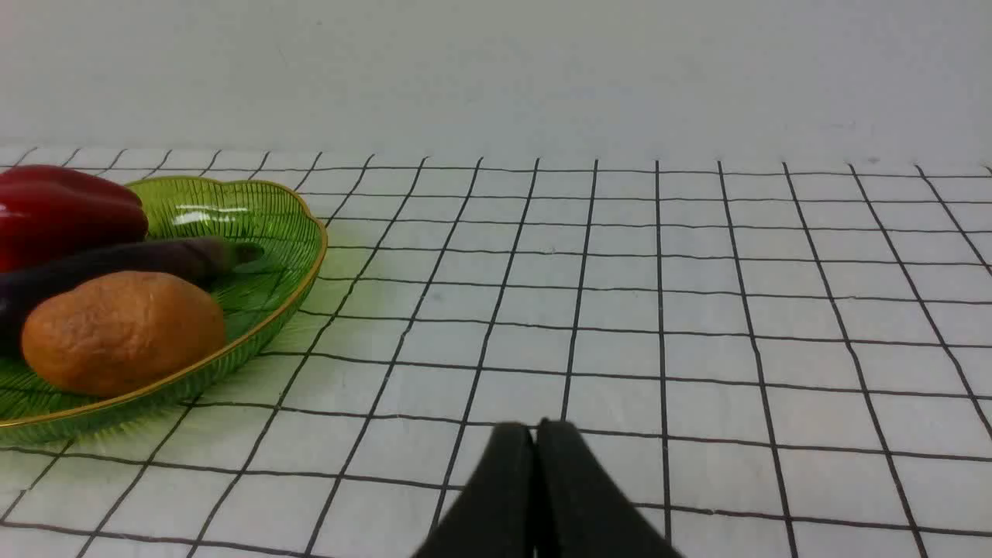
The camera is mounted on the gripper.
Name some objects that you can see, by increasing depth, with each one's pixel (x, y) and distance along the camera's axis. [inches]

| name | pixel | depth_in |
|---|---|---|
| brown potato | [118, 333] | 13.1 |
| purple eggplant | [197, 260] | 16.6 |
| red bell pepper | [47, 213] | 16.6 |
| green bowl | [260, 297] | 17.5 |

